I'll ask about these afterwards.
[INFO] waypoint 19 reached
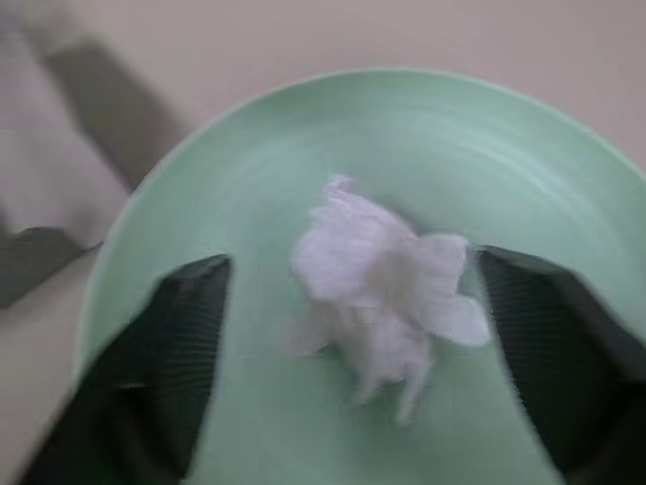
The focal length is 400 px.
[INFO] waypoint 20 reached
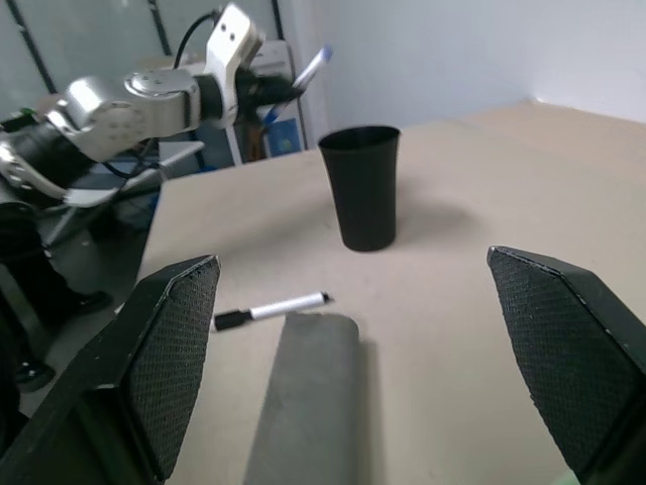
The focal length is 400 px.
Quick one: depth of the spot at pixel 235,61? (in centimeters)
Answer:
38
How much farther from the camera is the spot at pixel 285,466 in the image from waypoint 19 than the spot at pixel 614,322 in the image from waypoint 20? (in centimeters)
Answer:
6
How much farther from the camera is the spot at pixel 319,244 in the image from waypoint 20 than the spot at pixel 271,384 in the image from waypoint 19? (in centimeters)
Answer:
32
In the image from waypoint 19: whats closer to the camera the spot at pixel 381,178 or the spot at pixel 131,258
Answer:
spot at pixel 131,258
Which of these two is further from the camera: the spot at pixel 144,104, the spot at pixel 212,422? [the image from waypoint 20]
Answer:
spot at pixel 144,104
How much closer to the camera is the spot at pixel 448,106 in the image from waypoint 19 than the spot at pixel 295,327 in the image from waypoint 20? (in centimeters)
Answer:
12
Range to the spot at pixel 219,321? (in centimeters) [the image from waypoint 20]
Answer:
35
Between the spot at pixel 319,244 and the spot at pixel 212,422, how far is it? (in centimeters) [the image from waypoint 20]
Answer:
23
